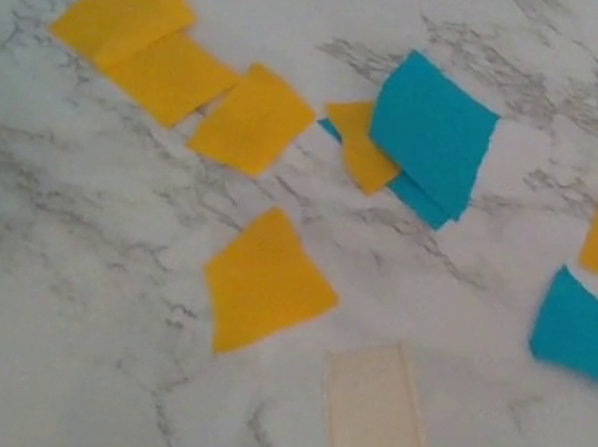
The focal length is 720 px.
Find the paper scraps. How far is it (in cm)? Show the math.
Location: (266, 282)
Edge pixels: (213, 314), (307, 254)
Span in pixels = sqrt((307 - 213)^2 + (314 - 254)^2) = 112 px
Physical span ≈ 4.5 cm
Depth = focal length * physical span / span in pixels = 720 * 4.5 / 112 = 28.9 cm
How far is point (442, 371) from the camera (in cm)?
28.8
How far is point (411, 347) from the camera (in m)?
0.290
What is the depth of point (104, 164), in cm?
30.5
